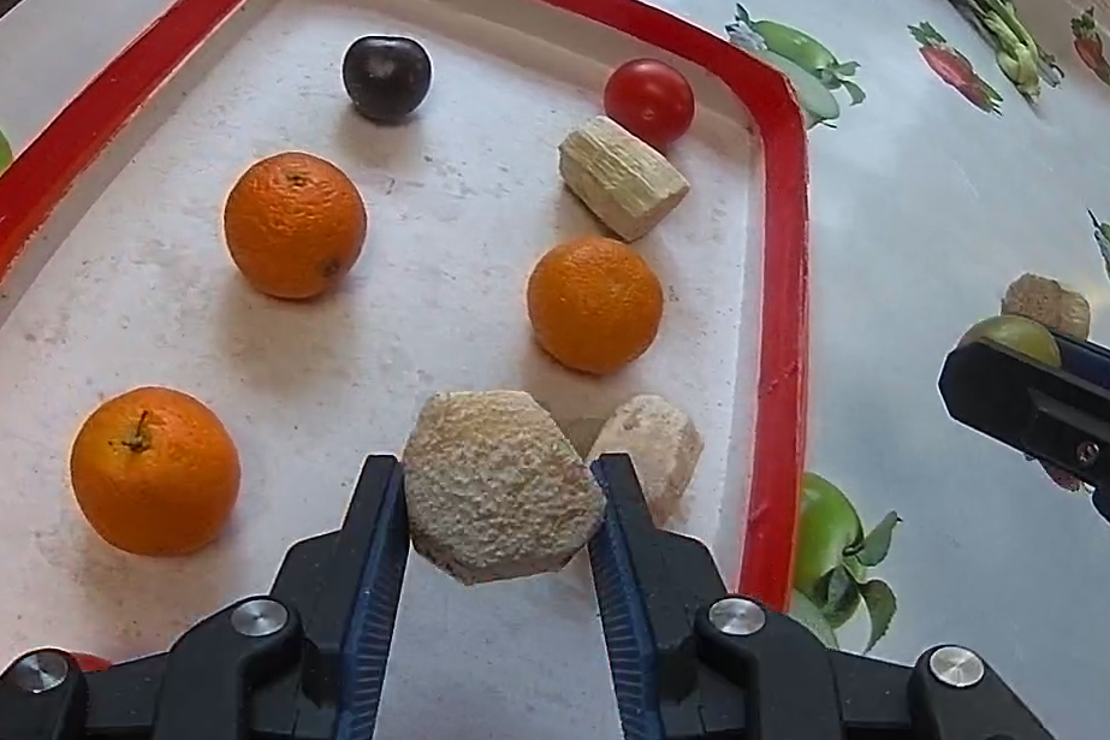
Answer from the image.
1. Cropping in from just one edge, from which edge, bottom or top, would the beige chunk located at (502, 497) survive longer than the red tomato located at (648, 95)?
top
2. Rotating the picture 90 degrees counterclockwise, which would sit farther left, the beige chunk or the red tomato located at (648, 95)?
the red tomato
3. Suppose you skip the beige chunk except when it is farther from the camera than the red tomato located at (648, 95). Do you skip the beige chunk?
yes
